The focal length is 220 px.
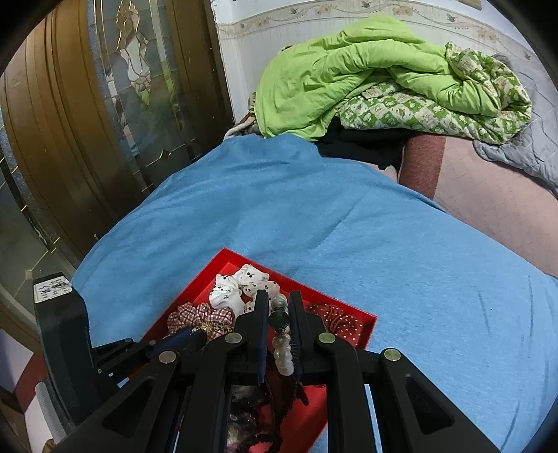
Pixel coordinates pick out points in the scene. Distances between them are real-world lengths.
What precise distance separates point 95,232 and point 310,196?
0.859 metres

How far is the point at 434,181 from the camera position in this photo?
395mm

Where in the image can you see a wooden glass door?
(87, 132)

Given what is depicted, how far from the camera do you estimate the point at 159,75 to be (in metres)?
0.598

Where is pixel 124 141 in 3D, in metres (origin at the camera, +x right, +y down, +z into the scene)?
(-0.605, -0.396, 0.636)

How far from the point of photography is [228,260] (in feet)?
1.086

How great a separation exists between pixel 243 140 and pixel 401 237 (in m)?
0.539

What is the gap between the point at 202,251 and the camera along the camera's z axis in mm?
360

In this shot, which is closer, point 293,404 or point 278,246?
point 293,404

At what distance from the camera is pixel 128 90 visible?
53.3 centimetres

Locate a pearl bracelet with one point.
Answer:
[283,352]

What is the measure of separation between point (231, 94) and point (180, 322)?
1.063 metres

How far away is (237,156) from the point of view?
1.874 feet

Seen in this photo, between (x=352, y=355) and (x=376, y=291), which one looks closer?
(x=352, y=355)

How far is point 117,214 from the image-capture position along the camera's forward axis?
0.733 m

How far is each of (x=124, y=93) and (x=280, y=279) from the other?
897mm

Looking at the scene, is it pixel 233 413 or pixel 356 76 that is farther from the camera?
pixel 356 76

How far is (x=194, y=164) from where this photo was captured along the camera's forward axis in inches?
23.72

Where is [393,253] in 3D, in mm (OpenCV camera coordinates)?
(202, 21, 324)
